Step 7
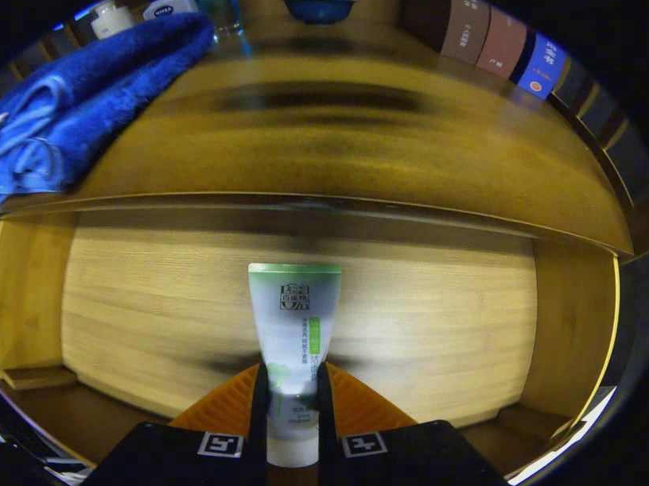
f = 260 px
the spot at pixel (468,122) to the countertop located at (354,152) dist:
72 mm
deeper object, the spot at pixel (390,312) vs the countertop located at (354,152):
The spot at pixel (390,312)
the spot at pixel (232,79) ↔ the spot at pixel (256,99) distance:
32 mm
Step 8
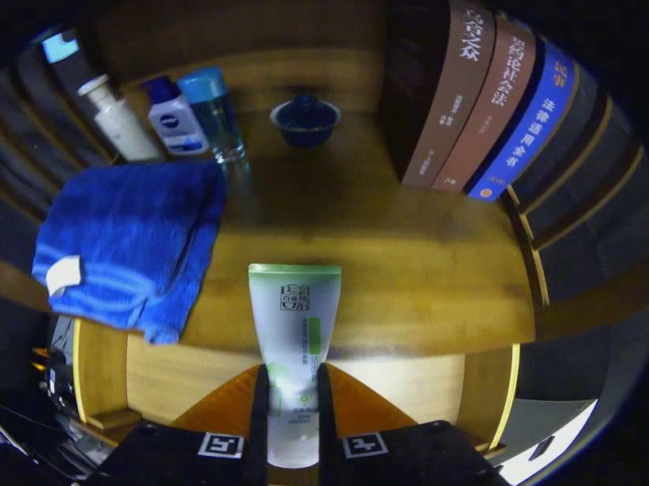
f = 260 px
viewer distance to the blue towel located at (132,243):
156 mm
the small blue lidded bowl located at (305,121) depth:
252 mm
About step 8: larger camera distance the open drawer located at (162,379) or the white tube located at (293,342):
The open drawer
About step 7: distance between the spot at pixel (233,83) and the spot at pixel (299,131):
58 mm
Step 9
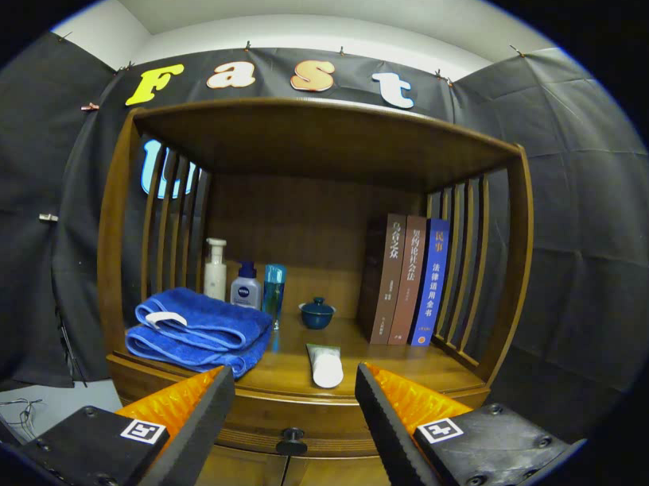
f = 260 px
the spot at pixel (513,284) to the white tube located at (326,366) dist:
268 mm
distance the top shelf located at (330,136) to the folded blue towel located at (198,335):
352 mm
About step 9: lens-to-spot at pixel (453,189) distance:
469 mm
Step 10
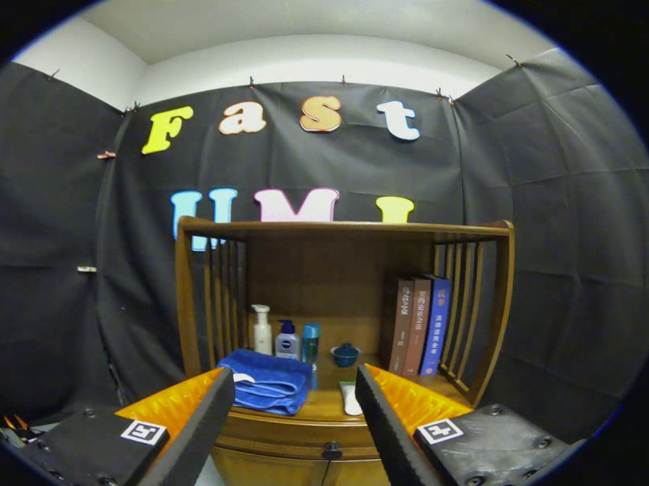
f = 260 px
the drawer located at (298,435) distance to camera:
332 mm
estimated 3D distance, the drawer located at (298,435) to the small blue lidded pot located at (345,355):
274 mm
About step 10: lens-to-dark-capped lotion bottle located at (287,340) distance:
590 mm
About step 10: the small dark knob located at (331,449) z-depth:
312 mm
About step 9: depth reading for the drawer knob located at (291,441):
213 mm
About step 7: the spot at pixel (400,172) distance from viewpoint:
85 mm
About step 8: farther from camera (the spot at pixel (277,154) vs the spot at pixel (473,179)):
The spot at pixel (277,154)
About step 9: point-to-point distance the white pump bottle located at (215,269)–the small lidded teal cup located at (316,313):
216 mm
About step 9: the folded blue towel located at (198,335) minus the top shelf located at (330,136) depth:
-63 mm
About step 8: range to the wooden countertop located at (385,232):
240 mm
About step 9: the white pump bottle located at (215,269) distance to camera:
457 mm
